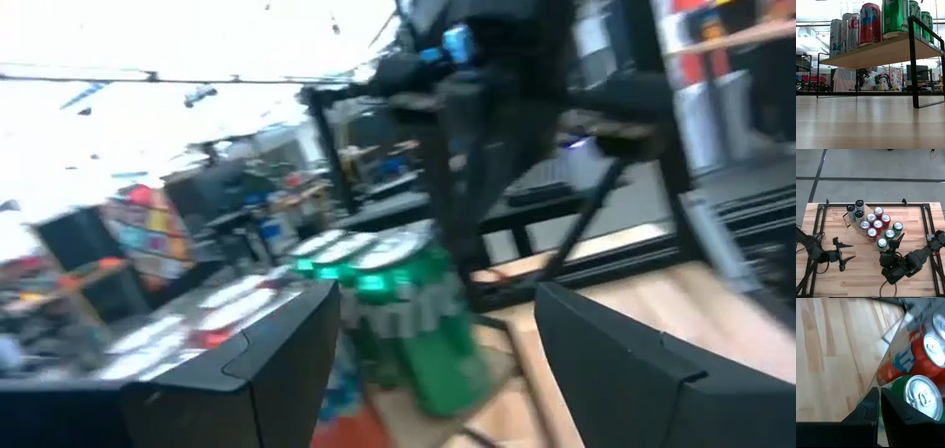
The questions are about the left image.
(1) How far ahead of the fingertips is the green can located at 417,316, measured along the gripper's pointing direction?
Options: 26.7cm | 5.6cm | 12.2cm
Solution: 12.2cm
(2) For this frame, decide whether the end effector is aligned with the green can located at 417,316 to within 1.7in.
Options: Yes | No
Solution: No
